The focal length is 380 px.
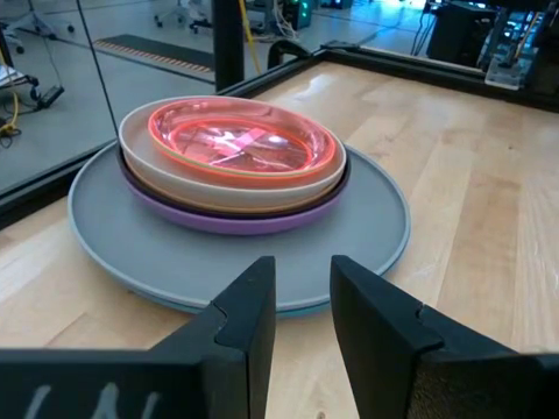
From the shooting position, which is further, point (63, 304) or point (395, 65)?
point (395, 65)

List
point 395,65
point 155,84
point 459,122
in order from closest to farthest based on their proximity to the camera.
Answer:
point 459,122 → point 395,65 → point 155,84

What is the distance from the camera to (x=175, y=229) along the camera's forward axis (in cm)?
27.0

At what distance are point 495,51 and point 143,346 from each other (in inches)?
27.00

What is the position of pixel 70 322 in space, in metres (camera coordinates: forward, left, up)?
(0.215, 0.123, -0.067)

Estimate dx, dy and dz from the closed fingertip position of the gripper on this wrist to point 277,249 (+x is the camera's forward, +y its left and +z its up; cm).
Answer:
(15.7, 0.8, -0.8)

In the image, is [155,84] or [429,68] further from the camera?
[155,84]

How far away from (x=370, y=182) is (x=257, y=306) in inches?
11.54

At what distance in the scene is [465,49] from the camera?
10.603 ft

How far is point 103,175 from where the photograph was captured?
30.4 centimetres

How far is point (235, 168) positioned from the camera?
0.294 m

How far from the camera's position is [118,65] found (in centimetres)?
327.2

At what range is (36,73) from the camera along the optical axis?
9.680 ft

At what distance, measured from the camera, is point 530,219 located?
0.346m

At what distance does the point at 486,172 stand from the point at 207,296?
1.110 ft

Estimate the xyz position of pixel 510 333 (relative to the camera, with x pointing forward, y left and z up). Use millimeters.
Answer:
(238, -145, -78)

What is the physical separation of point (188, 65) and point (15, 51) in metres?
1.571

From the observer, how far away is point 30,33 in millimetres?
3812

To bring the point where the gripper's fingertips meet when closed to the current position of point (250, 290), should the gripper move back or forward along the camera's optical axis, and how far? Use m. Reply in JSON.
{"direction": "back", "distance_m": 0.028}

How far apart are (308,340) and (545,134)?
0.481 m

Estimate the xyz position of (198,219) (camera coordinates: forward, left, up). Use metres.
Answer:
(0.247, 0.053, -0.007)

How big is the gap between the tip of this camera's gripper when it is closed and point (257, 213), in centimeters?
14.9

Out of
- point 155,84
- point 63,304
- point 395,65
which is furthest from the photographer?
point 155,84

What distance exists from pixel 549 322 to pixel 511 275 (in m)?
0.042

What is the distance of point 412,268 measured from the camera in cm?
28.0

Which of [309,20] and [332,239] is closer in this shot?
[332,239]

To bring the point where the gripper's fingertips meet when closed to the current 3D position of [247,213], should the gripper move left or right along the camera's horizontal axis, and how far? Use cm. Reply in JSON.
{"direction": "left", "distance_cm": 2.8}
